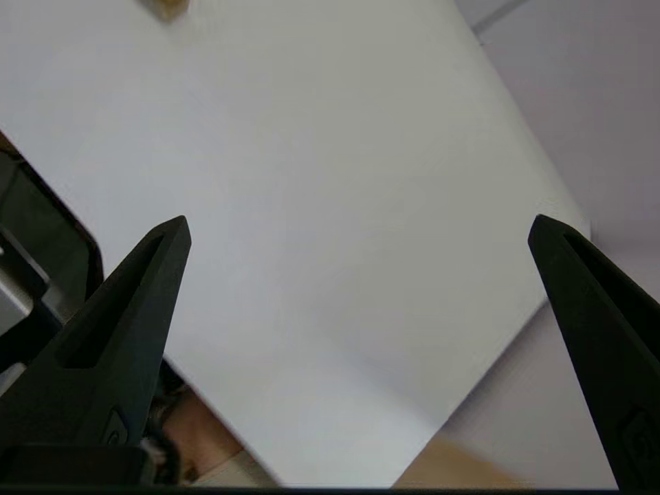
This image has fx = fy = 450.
> Roughly how far is pixel x=479, y=237 from pixel x=430, y=299 in the actual scene?
Approximately 12.5 centimetres
> What's farther from the viewpoint: pixel x=216, y=70 or pixel x=479, y=237?
Pixel x=479, y=237
> How far does the camera sit from pixel x=430, y=299?
Approximately 59.1 centimetres
> Quick sanity check: pixel x=598, y=221 more than 51 centimetres out from the camera?
Yes
> What depth does the camera see pixel x=475, y=405 at?
Approximately 56.8 centimetres
